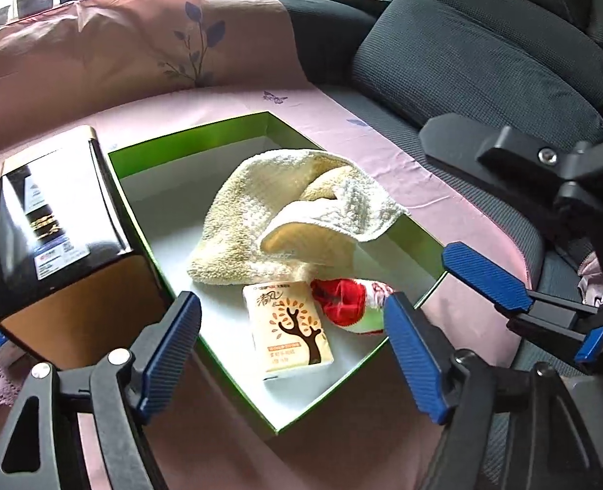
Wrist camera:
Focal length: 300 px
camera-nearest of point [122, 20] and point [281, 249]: Point [281, 249]
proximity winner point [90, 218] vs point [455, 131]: Point [455, 131]
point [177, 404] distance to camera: 0.183m
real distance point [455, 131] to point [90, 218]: 0.161m
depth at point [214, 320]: 0.231m
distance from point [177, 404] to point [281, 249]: 0.144m
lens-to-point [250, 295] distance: 0.228m
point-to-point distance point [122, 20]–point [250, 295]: 0.562m
